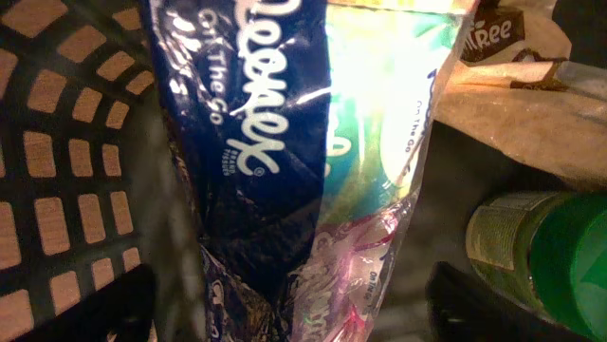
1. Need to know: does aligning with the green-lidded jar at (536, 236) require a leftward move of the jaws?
No
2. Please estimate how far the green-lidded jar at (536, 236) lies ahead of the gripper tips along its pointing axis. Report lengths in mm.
About 51 mm
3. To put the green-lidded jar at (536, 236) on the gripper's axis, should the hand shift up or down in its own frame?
Down
